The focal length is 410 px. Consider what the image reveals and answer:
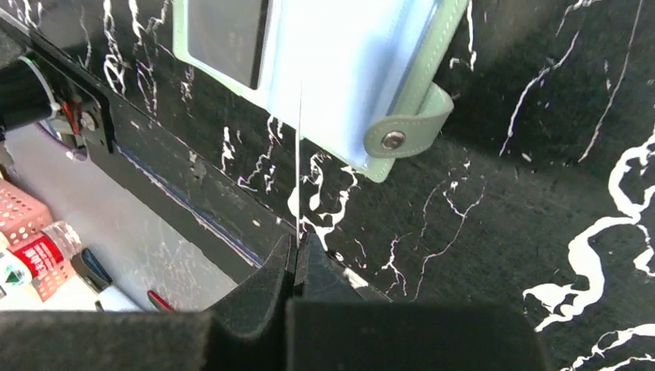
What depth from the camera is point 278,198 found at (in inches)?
11.21

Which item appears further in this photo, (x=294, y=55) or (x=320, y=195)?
(x=320, y=195)

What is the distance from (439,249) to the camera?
0.221m

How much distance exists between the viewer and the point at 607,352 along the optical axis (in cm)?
19.1

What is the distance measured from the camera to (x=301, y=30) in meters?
0.197

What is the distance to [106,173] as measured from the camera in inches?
17.73

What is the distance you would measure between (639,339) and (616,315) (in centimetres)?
1.4

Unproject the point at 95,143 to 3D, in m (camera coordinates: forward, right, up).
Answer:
(0.418, -0.242, 0.044)

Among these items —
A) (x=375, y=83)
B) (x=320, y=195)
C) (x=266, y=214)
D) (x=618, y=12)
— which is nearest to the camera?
(x=618, y=12)

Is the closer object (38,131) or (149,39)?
(149,39)

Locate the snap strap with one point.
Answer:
[401, 133]

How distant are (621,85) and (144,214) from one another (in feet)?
1.435

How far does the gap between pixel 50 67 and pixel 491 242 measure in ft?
1.390

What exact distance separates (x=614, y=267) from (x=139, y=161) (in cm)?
38.1

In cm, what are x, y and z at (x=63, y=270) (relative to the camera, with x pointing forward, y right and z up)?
(69.0, -46.0, -14.7)

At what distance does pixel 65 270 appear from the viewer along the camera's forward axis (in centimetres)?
69.5

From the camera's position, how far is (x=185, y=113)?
0.302 meters

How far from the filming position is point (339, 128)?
0.212 metres
